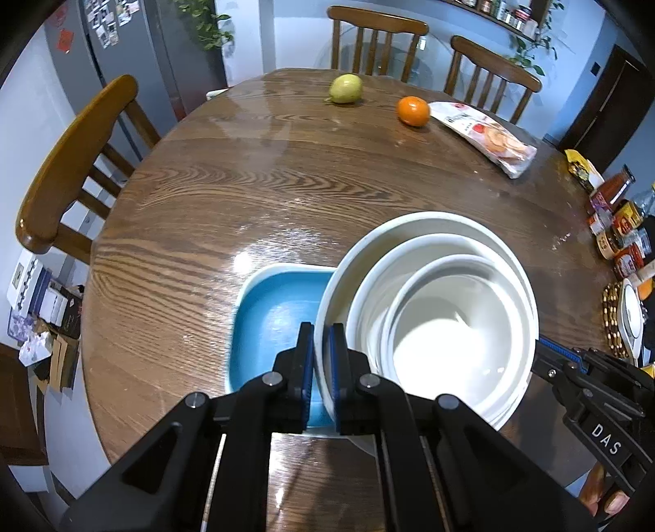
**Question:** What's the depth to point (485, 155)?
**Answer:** 0.375 m

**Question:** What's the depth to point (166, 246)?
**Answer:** 0.257 m

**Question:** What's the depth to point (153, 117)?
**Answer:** 0.810 m

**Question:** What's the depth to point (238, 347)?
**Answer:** 0.193 m

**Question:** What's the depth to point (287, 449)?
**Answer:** 0.180 m

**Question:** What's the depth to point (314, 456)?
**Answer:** 0.179 m

